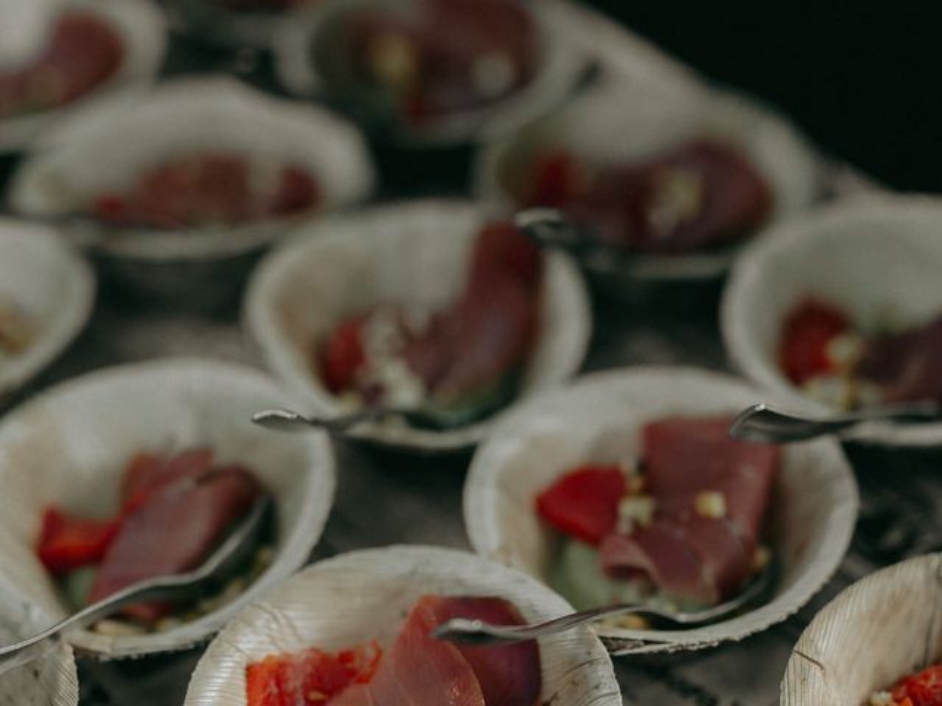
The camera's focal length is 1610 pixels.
The direct distance between the small metal utensil @ <590, 615> and the roasted red pepper piece @ <585, 502> works out to 8 cm.
The distance from the camera to the roasted red pepper piece @ <585, 502> is 51 cm.
